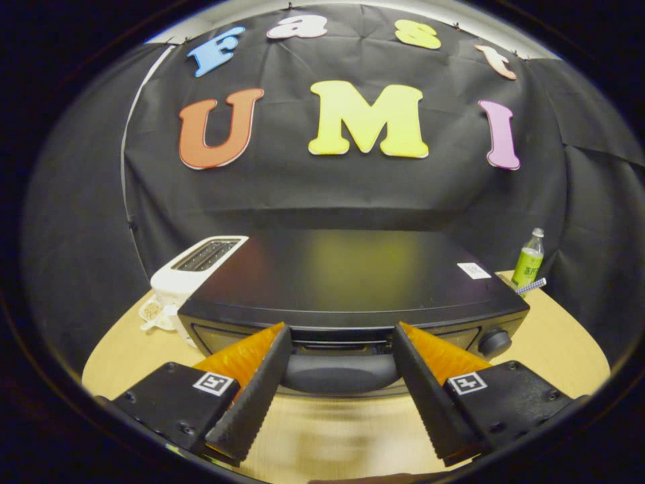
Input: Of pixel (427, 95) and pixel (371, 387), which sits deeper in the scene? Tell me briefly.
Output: Pixel (427, 95) is deeper.
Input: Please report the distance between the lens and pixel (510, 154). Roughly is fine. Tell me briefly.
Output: Maybe 492 mm.
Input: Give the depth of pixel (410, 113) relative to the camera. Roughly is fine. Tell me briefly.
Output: The depth is 519 mm.
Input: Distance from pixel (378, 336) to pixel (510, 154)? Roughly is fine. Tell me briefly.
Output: The distance is about 855 mm.
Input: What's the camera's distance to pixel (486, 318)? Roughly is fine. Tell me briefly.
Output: The camera is 128 mm from pixel (486, 318).
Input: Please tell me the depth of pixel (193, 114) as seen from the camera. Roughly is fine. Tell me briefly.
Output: That's 517 mm.
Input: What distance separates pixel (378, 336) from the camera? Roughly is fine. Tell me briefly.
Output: It's roughly 138 mm from the lens.
